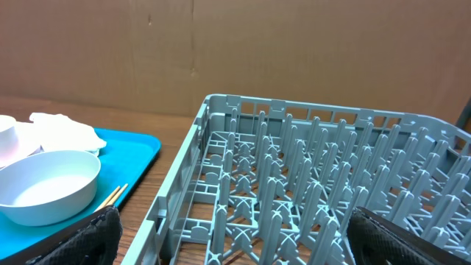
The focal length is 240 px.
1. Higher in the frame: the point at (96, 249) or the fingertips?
The fingertips
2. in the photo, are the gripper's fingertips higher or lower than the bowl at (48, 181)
Lower
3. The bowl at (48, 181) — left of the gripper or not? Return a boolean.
True
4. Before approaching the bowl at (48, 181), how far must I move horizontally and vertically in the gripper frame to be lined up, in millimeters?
272 mm to the left and 138 mm down
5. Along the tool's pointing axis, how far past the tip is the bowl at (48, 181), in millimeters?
210 mm
